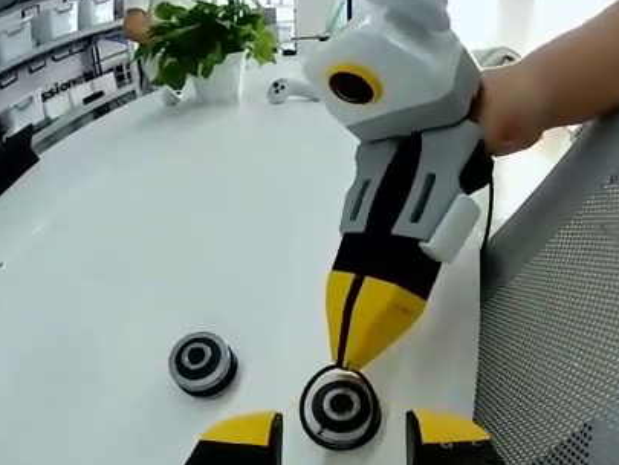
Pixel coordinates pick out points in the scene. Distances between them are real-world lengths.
Input: Between the spot at pixel column 430, row 335 and the spot at pixel column 518, row 352, how far is it? Roughly is fine.
Output: 67 millimeters
Input: Depth to the spot at pixel column 518, row 352, please. Roughly is fine.
Output: 178 millimeters
Input: Quick sanity check: the spot at pixel column 213, row 439 more than 200 millimeters out from the camera?
Output: no
